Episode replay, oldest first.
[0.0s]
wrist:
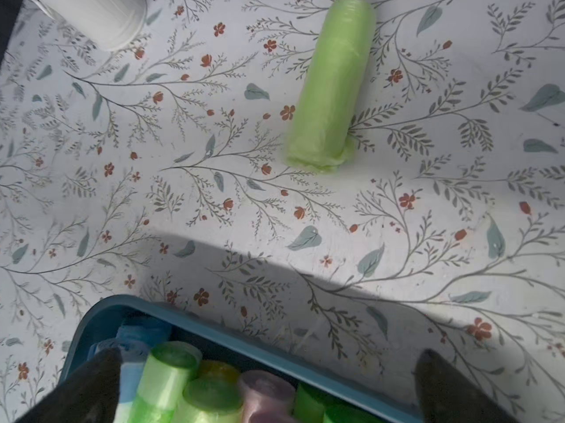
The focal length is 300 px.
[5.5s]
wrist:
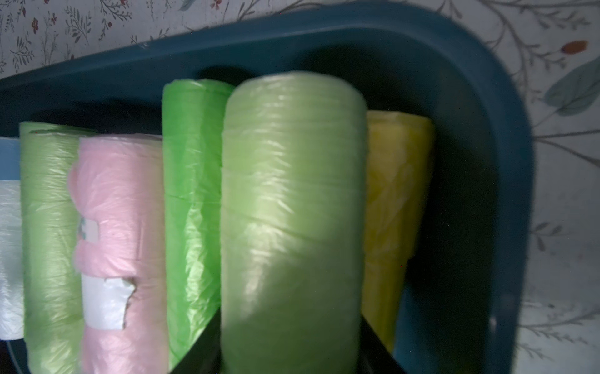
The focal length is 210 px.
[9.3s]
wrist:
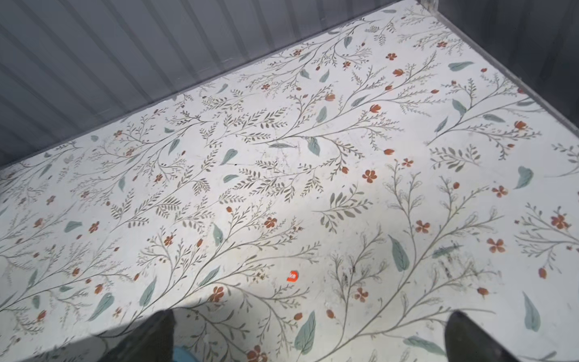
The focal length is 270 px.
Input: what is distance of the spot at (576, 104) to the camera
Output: 29.2 centimetres.
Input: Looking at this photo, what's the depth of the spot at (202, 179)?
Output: 40.0 centimetres.
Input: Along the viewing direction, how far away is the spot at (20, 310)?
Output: 38.0 centimetres.
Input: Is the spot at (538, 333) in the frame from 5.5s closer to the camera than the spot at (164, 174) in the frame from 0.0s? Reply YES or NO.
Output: YES.
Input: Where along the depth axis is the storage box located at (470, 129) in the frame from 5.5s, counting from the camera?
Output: 6.5 centimetres.
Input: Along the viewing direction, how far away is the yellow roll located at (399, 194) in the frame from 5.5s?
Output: 8.7 centimetres.
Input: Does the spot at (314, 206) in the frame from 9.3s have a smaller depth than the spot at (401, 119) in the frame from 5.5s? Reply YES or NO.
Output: NO.
